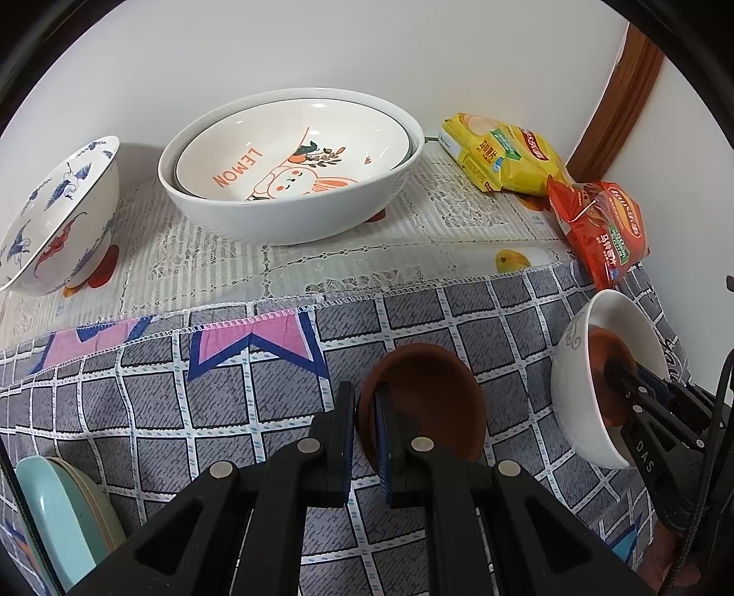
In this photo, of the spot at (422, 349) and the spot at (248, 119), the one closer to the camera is the spot at (422, 349).
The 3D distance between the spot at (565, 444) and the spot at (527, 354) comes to 73 millimeters.
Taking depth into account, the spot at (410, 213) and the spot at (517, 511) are 221 millimeters apart.
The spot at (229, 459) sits 125 millimeters from the camera.
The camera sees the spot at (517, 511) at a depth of 48 millimeters.
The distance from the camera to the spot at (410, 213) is 224 millimeters.
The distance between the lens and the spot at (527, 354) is 171 millimeters.
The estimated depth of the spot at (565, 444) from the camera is 145 millimeters.
